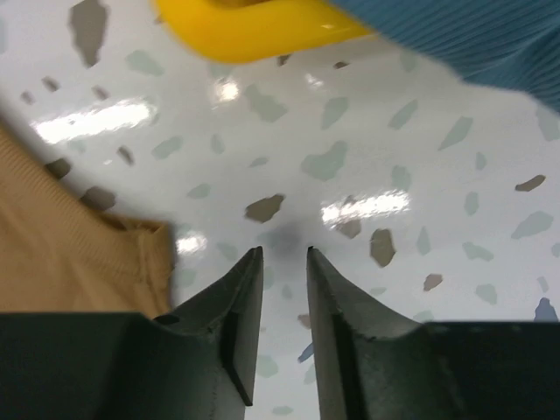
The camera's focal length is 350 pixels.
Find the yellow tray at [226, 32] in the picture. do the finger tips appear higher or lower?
lower
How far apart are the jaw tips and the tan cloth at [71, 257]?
9.7 cm
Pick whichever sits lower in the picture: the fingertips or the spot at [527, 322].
the spot at [527, 322]
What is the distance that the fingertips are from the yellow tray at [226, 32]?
9.3 cm
